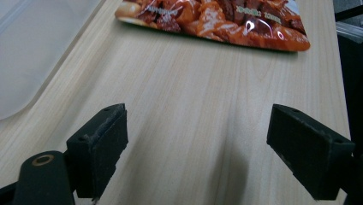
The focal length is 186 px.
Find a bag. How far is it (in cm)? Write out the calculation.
Pixel: (214, 19)
Edge pixels: (142, 26), (303, 26)
Span in pixels = 303 - 142 = 161 px
Physical span: about 14.4 cm
Depth = focal length * physical span / span in pixels = 186 * 14.4 / 161 = 16.6 cm
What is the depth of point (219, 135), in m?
0.12
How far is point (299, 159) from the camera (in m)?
0.08
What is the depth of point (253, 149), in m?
0.12
